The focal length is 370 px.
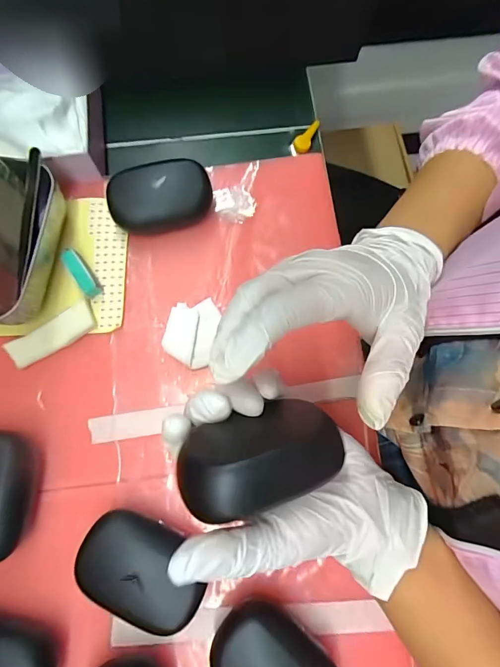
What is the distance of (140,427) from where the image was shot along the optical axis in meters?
0.287

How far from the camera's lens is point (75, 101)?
34.3 centimetres

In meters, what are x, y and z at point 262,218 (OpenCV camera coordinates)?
(0.011, -0.104, 0.333)

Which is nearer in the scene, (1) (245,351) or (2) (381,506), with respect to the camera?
(1) (245,351)

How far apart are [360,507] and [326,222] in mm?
244

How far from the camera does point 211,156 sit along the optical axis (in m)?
0.374

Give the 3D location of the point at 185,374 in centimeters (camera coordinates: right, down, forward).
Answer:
(-5.2, 3.3, 29.8)

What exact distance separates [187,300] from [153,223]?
0.070 m

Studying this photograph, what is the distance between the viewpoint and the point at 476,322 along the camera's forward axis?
0.679ft

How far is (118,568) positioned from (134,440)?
85 millimetres

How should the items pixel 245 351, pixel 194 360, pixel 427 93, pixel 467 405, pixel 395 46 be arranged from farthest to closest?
pixel 427 93
pixel 395 46
pixel 194 360
pixel 467 405
pixel 245 351

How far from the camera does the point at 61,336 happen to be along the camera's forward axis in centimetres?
29.6

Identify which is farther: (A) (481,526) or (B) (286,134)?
(B) (286,134)

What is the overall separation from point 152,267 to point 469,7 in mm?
834

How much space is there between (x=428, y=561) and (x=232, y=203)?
11.82 inches

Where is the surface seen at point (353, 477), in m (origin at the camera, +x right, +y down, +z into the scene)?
(0.057, 0.080, 0.204)

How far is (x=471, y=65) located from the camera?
2.619 ft

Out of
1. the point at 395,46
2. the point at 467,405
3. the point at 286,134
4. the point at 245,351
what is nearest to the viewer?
the point at 245,351

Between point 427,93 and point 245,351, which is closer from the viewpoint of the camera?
point 245,351

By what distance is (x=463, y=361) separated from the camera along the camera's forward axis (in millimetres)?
208

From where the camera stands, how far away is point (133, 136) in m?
0.357

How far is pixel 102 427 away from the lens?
0.285 m

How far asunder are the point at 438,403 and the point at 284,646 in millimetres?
177
